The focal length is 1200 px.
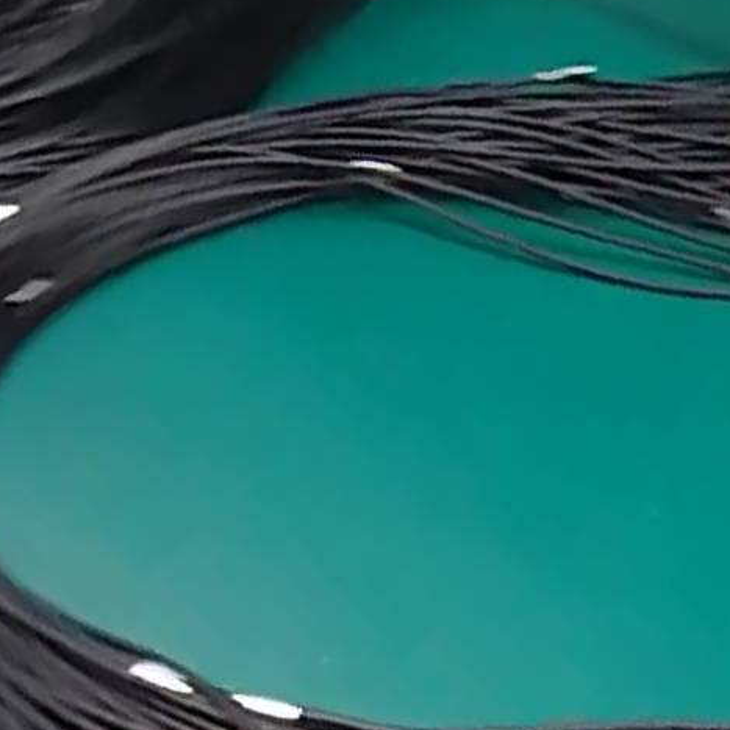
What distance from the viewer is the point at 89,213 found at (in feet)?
1.754

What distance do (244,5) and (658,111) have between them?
0.223m

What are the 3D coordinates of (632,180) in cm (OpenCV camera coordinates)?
(11.9, -8.2, 54.1)

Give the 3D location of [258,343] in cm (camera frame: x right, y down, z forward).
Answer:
(-4.7, -1.0, 52.5)

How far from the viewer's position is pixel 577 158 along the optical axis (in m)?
0.545

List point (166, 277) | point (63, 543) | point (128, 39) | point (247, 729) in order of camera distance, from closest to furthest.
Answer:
point (247, 729) < point (63, 543) < point (166, 277) < point (128, 39)

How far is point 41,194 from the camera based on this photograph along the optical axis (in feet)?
1.770

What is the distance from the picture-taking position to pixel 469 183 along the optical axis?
0.547 m

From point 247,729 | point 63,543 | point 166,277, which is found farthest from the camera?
point 166,277

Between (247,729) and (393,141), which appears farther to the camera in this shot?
(393,141)

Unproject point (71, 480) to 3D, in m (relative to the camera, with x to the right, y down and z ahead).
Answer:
(-0.119, 0.047, 0.484)

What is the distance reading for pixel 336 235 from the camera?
1.781 ft

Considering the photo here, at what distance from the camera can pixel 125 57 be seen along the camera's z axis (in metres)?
0.584

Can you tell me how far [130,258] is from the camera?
0.536 metres

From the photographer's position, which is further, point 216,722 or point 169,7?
point 169,7

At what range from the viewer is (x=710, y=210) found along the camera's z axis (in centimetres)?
52.9

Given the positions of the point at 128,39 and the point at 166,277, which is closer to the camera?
the point at 166,277

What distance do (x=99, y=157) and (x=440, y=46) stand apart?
230 millimetres

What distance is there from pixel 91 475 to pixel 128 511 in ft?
0.075

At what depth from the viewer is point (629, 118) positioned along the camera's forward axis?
55.1 centimetres

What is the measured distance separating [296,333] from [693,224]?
179mm

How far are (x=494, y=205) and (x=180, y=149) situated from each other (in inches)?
5.75

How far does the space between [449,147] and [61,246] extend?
17.9 cm
